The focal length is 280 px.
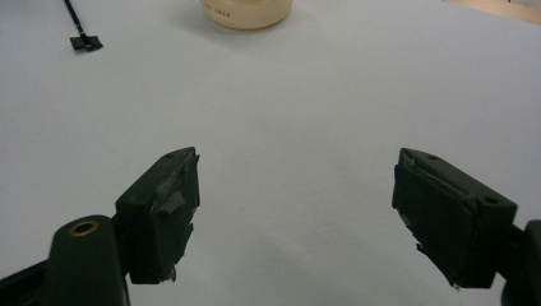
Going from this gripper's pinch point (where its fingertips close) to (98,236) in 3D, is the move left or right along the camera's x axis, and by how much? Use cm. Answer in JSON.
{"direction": "left", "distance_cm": 4.7}

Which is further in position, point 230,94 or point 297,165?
point 230,94

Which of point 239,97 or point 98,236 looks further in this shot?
point 239,97

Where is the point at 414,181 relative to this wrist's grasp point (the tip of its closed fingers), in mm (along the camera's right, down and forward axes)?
(35, 2, -29)

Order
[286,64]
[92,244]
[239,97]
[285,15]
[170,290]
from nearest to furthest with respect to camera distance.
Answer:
[92,244], [170,290], [239,97], [286,64], [285,15]

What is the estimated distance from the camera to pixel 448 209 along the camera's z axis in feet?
0.233

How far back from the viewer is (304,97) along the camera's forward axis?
236 millimetres

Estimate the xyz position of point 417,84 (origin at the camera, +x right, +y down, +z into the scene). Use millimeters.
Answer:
(132, -61, 246)

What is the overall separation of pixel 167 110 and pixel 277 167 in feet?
0.344

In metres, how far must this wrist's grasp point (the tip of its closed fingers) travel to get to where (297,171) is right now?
0.082

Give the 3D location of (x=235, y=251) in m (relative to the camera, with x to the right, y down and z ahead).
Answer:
(-0.020, 0.058, 0.162)

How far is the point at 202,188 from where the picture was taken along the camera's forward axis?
18.6 cm

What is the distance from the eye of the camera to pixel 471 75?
253 mm

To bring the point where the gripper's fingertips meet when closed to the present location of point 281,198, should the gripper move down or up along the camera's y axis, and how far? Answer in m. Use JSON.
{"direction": "down", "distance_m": 0.023}

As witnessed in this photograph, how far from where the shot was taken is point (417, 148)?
0.206 m

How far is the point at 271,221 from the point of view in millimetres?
173

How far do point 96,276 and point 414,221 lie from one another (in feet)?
0.275

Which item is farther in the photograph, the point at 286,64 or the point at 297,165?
the point at 286,64

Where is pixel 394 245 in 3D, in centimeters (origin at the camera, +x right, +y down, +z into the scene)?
(7.4, 5.5, 16.4)

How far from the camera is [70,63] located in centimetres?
26.3

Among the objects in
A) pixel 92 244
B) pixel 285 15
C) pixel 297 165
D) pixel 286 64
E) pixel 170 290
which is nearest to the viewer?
pixel 92 244

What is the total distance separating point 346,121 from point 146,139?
15.6 centimetres

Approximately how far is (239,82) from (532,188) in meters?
0.231

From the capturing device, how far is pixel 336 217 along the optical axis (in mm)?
174

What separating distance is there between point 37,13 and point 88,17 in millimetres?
60

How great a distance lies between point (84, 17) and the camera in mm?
310

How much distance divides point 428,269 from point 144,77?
26.2 centimetres
